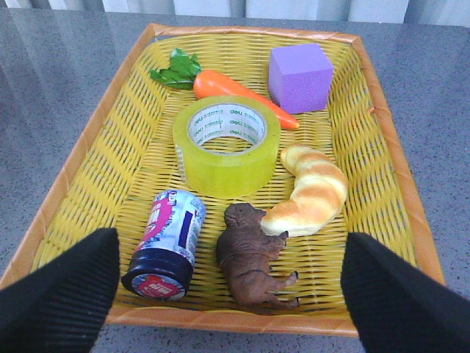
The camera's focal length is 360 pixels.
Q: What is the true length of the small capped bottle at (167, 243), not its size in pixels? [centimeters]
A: Around 8.7 cm long.
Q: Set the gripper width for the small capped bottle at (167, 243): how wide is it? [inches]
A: 1.7 in or so.
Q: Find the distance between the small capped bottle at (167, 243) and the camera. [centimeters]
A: Looks like 26.8 cm.
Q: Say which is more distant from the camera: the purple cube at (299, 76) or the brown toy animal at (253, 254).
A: It's the purple cube.
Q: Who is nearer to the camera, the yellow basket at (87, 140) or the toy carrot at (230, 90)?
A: the yellow basket
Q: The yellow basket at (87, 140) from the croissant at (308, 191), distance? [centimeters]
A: It comes to 20.2 cm.
